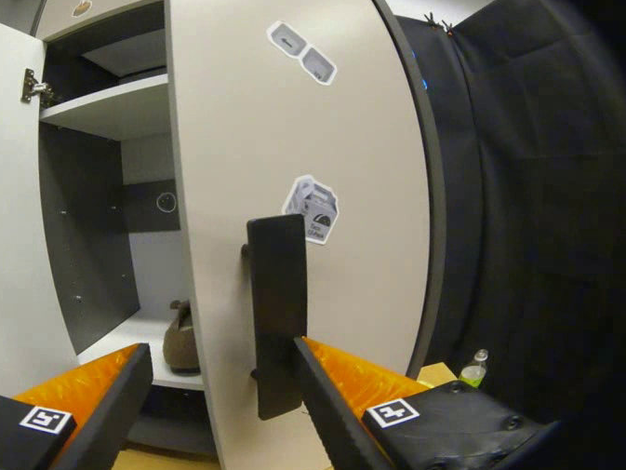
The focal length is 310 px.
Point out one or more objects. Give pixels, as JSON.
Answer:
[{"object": "small green bottle", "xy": [473, 368]}]

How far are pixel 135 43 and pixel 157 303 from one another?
0.641 meters

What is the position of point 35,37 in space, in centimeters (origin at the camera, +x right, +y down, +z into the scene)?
(-38.8, -35.5, 20.5)

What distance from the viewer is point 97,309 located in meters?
0.425

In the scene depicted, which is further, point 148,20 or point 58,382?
point 148,20

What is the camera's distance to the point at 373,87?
0.253m

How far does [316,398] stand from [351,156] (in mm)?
198

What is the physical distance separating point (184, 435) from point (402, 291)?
479mm

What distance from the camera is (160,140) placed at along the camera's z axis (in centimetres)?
55.5

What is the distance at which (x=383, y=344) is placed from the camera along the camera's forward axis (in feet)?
0.990

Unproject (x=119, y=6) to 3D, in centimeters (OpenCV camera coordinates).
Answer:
(-22.8, -36.3, 22.8)

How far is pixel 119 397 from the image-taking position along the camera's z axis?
0.079m

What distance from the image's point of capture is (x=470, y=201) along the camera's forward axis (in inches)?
38.67

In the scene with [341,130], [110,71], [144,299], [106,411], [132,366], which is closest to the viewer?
[106,411]

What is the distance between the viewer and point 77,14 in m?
0.215

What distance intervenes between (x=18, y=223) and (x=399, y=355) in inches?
19.91

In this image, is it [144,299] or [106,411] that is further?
[144,299]

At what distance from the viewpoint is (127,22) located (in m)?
0.272
